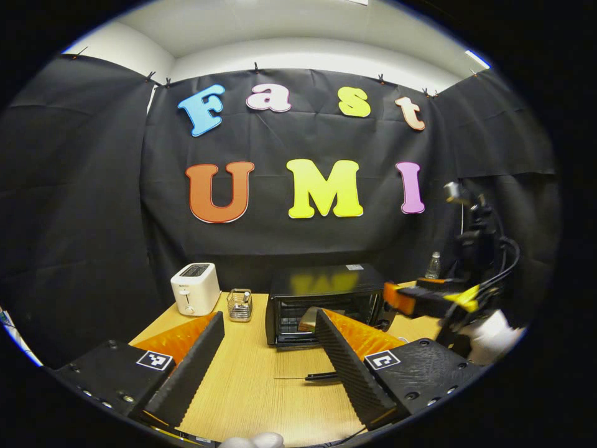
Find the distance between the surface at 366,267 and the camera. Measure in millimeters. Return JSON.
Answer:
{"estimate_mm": 554}
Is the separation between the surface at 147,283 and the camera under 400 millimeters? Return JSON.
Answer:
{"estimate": false}
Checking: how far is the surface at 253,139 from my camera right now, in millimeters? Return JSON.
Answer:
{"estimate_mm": 746}
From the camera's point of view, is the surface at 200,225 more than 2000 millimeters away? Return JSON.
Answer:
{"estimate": false}
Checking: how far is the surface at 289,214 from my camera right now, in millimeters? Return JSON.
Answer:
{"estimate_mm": 770}
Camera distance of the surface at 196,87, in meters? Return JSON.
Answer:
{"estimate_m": 0.665}
